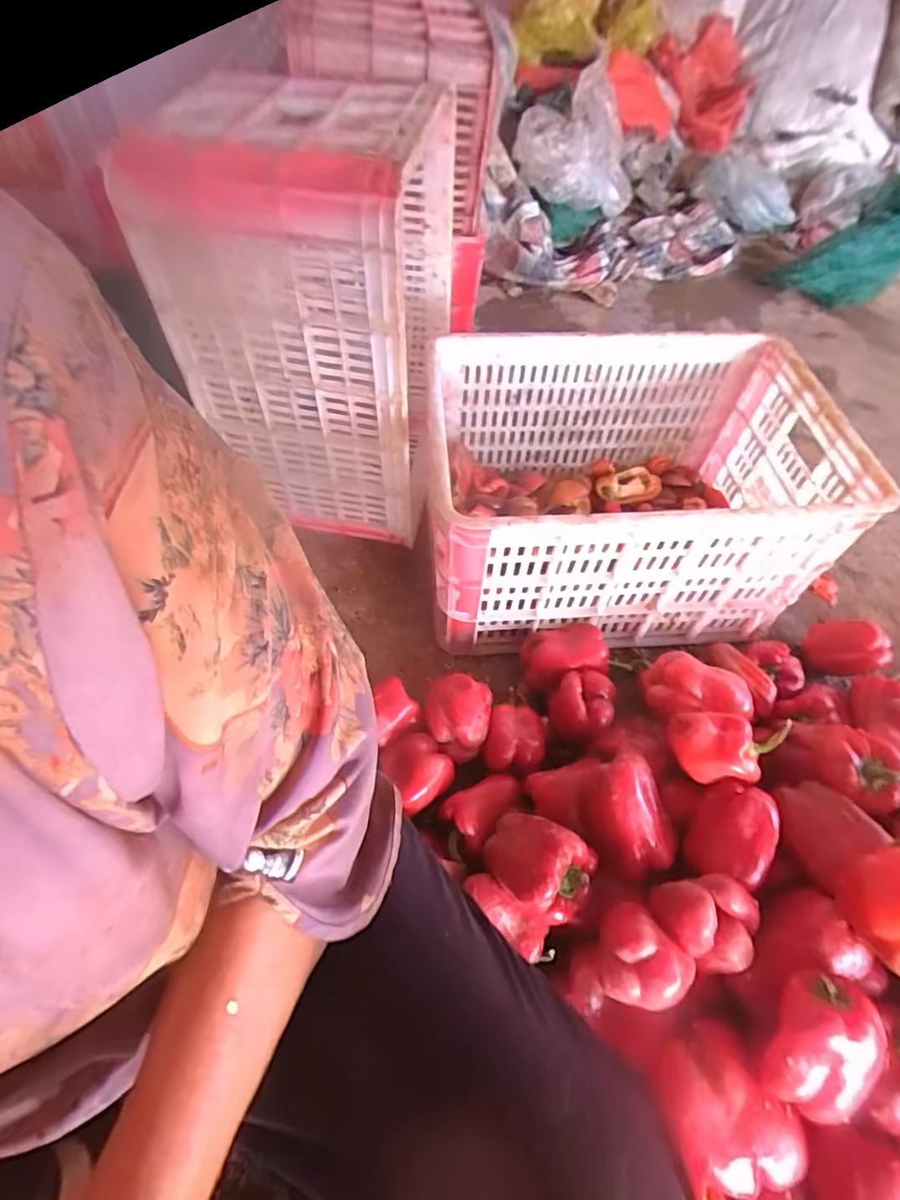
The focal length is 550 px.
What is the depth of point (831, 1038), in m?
0.432
